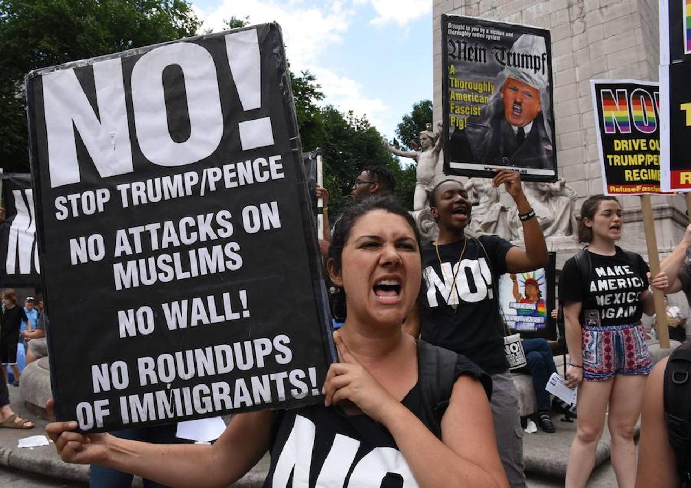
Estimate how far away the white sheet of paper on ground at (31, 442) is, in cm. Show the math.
Edges: (17, 445), (48, 439)
Physical size ~ 27.8 cm
Size in the image = sqrt((48 - 17)**2 + (445 - 439)**2) = 32 px
Focal length ~ 560 px
Depth = focal length * physical size / size in the image = 560 * 27.8 / 32 = 486.5 cm
